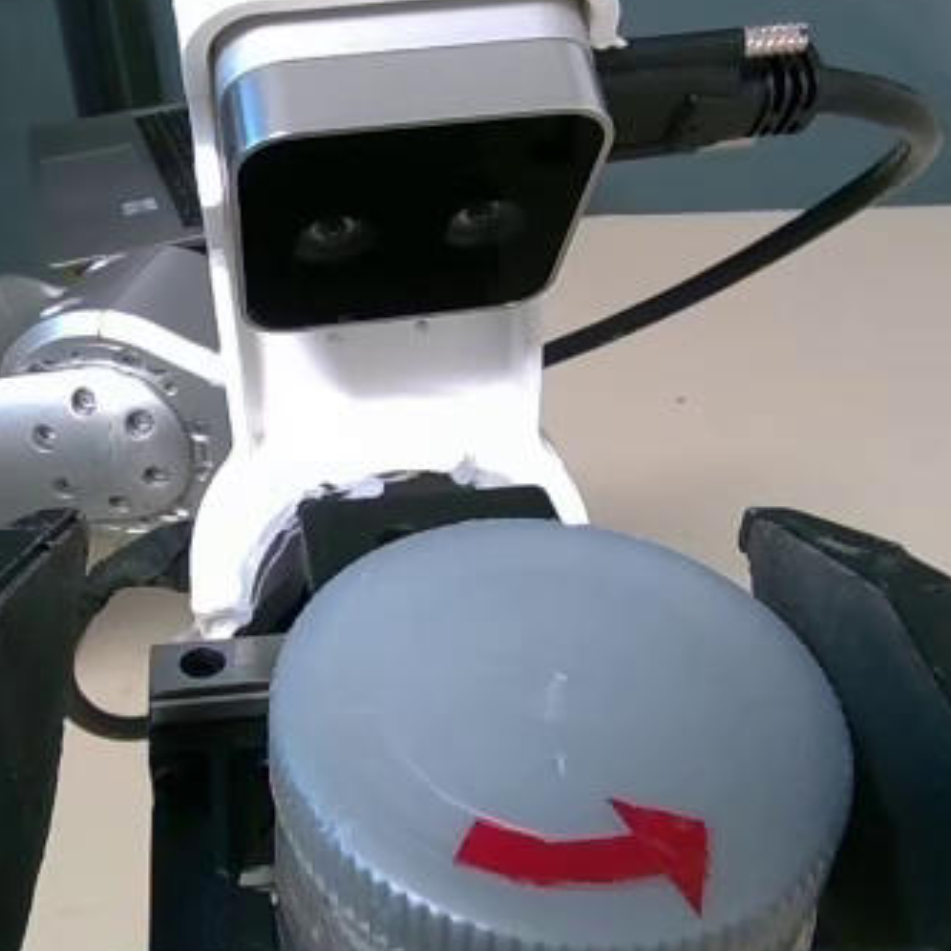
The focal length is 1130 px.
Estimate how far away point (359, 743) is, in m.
0.103
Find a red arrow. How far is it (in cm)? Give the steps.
Location: (582, 855)
Edge pixels: (473, 824), (707, 866)
Span in pixels = √((707 − 473)² + (866 − 824)²) = 238 px
Physical span ≈ 1.9 cm
Depth = focal length × physical span ÷ span in pixels = 1130 × 1.9 ÷ 238 = 9.0 cm
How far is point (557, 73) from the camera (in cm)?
14.0
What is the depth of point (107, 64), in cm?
107.8
